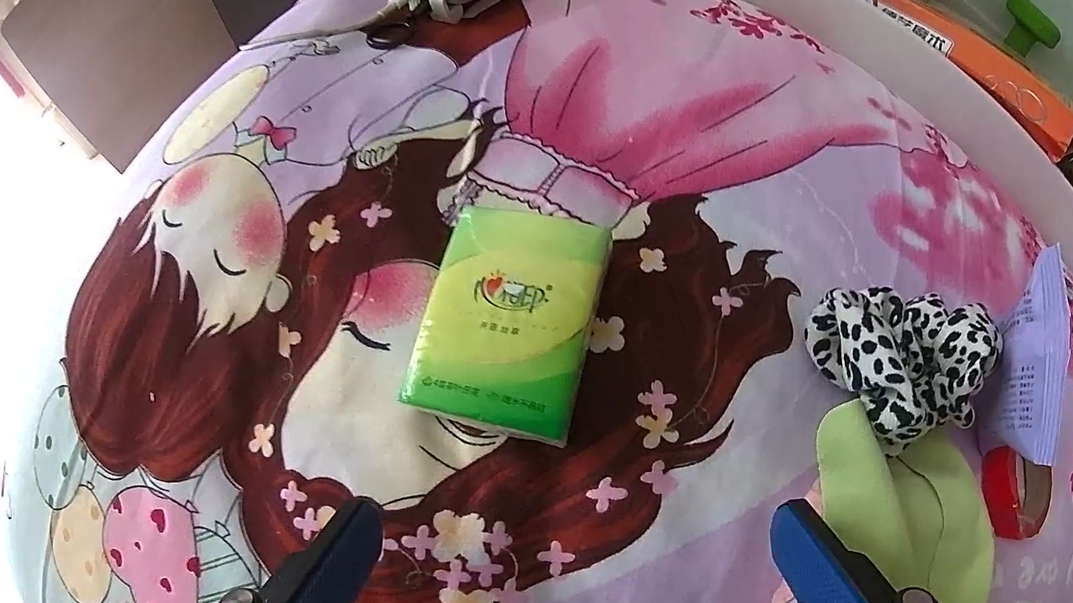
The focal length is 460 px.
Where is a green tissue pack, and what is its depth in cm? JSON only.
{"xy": [498, 353], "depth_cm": 12.1}
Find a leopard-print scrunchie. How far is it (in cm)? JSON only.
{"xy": [916, 360], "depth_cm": 12.5}
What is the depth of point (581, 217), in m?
0.156
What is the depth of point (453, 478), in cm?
13.5
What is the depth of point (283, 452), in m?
0.133
